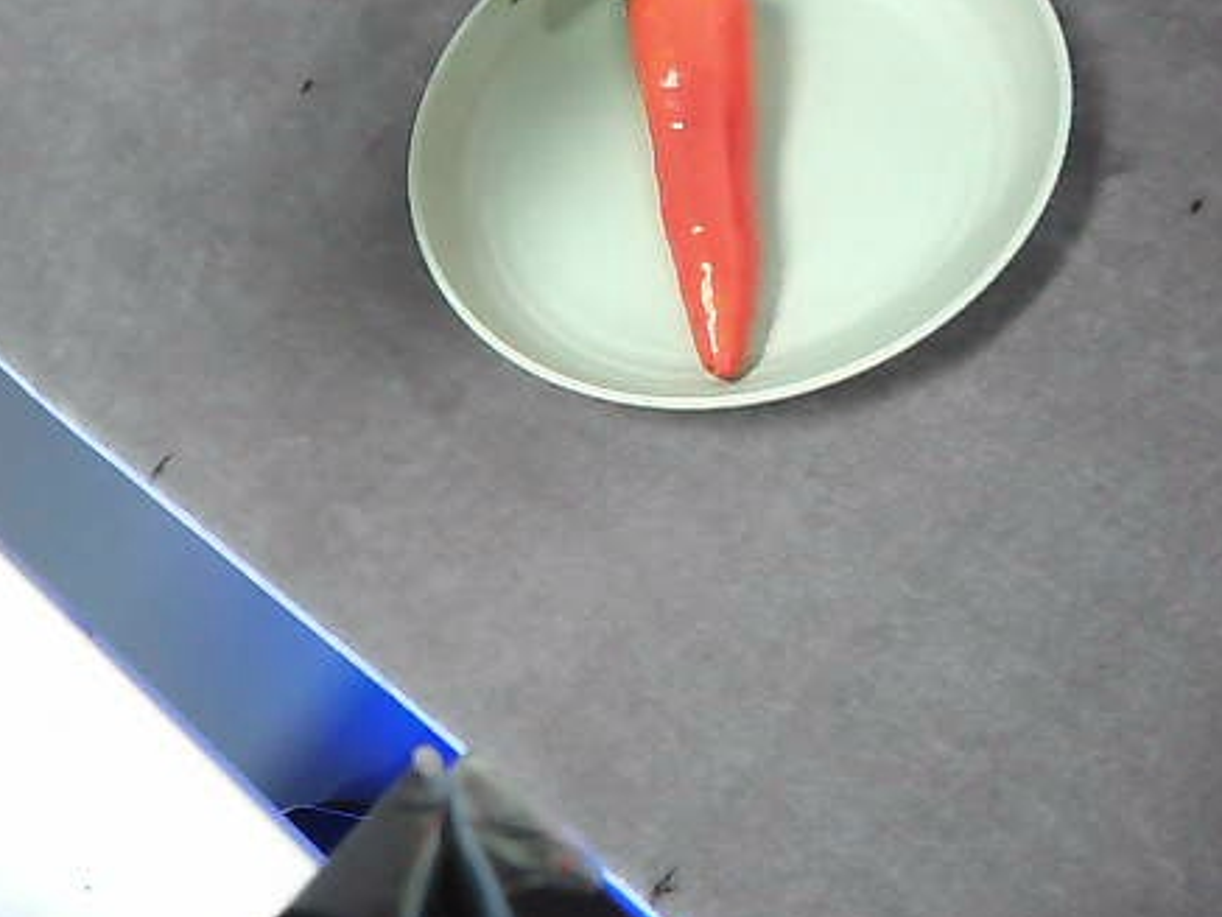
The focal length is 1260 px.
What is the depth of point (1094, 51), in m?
0.387
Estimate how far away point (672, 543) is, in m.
0.372
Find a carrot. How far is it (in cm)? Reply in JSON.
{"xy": [703, 132], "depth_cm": 37.7}
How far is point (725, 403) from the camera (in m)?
0.362
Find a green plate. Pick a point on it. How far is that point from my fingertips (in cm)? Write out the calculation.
Where the fingertips would meet: pixel (448, 792), depth ≈ 13.4 cm
Green plate: pixel (904, 160), depth ≈ 38.7 cm
Ahead = object depth − fingertip depth = 38.7 − 13.4 = 25.3 cm
Right of the fingertips ≈ 13.9 cm
Down from the fingertips ≈ -14.5 cm
Distance = √(ahead² + right² + down²) = √(25.3² + 13.9² + (-14.5)²) = 32.3 cm
